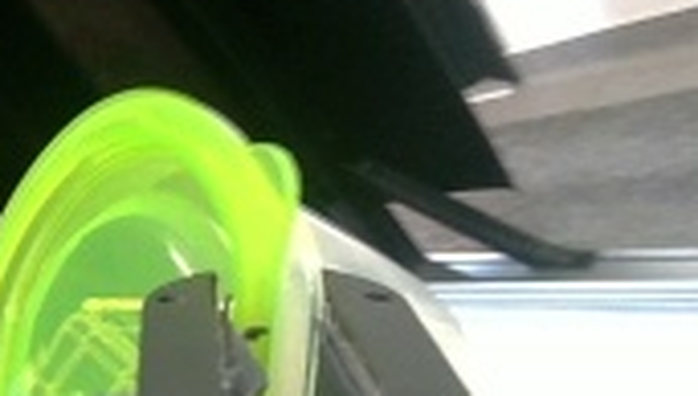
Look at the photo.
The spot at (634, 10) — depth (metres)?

1.82 m

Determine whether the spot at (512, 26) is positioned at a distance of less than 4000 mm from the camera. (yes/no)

yes

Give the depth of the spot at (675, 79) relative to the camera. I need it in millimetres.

1855 mm

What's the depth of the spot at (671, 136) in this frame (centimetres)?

178 cm

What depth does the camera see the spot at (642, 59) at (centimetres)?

186 cm

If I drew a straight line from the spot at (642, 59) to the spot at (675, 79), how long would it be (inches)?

3 in

